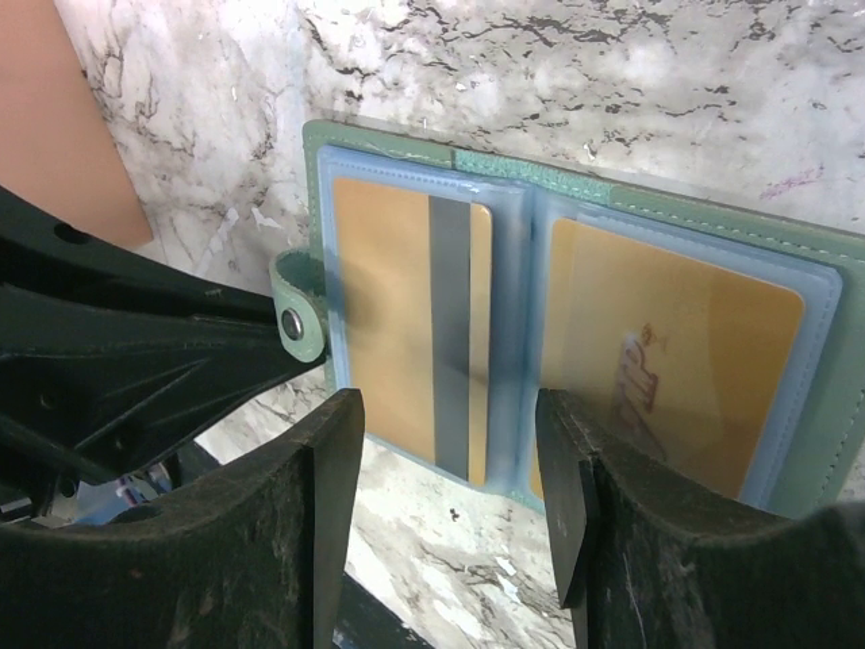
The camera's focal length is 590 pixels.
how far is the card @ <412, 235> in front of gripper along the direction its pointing The card @ <412, 235> is 3.5 cm ahead.
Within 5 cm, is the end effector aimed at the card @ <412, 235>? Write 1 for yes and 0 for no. 1
